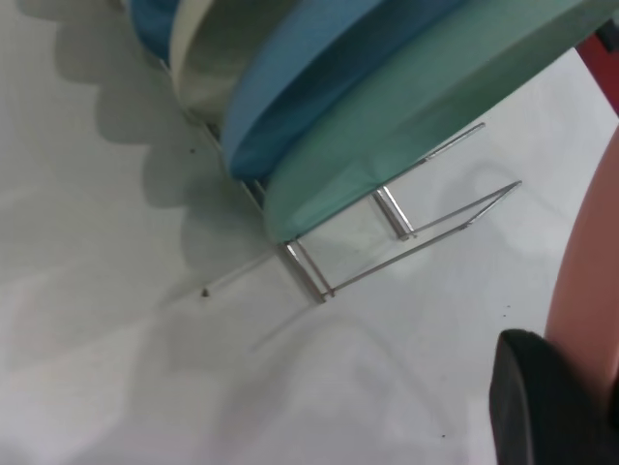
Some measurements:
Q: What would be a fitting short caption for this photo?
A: Colourful plates in a wire rack
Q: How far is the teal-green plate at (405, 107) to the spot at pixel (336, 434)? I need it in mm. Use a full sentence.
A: The actual distance between the teal-green plate at (405, 107) and the spot at pixel (336, 434) is close to 204mm.
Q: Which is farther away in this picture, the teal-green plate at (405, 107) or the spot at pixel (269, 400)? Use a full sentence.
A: Checking the teal-green plate at (405, 107) against the spot at pixel (269, 400), the farther from the camera turns out to be the spot at pixel (269, 400).
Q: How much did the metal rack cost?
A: Can't tell from the photo
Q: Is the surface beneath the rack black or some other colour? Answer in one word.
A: White
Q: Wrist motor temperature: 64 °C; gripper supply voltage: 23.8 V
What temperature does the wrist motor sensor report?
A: The wrist motor temperature is 64 °C.
